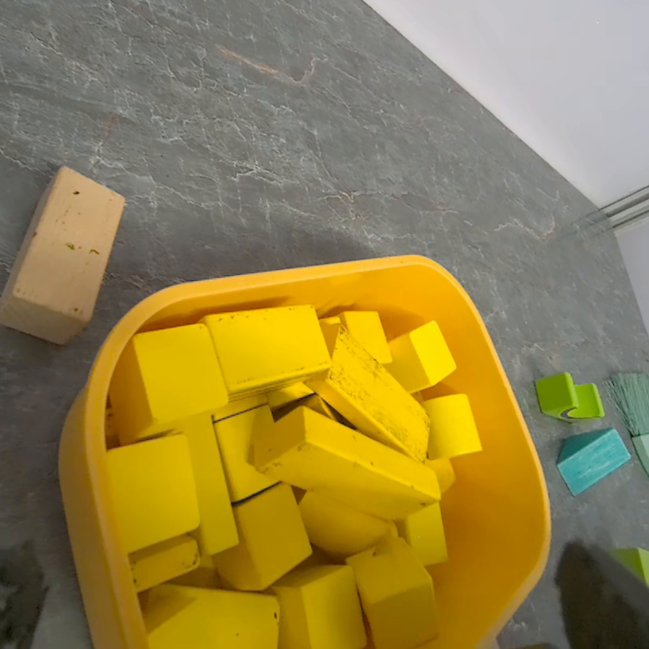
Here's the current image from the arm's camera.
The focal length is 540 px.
Of the two, the plain tan wooden block located at x=51, y=290 and the blue block located at x=596, y=455, which one is farther back?
(1) the blue block (2) the plain tan wooden block
Answer: (1) the blue block
what length is the plain tan wooden block located at x=51, y=290
(1) 270 millimetres (2) 64 millimetres (3) 131 millimetres
Answer: (2) 64 millimetres
What distance separates the yellow block located at x=320, y=601 from the blue block located at x=596, y=455?
(1) 184 millimetres (2) 330 millimetres
Answer: (2) 330 millimetres
